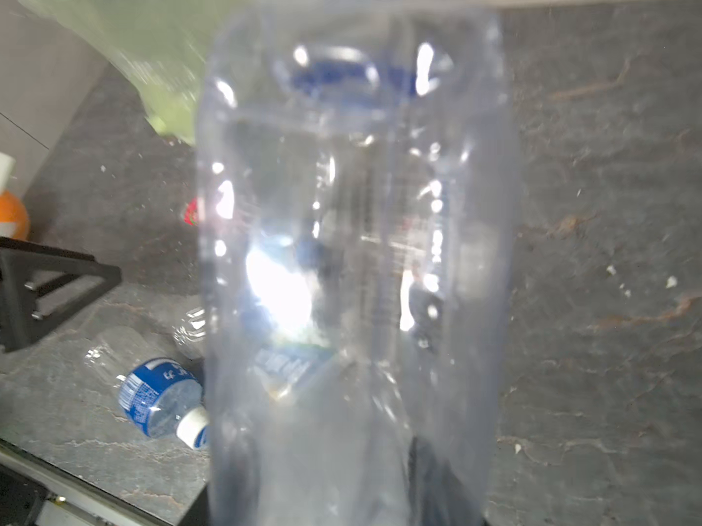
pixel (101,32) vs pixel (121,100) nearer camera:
Pixel (101,32).
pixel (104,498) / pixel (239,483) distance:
41.1 centimetres.
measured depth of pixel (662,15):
45.3 centimetres.
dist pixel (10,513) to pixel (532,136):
72.9 centimetres.
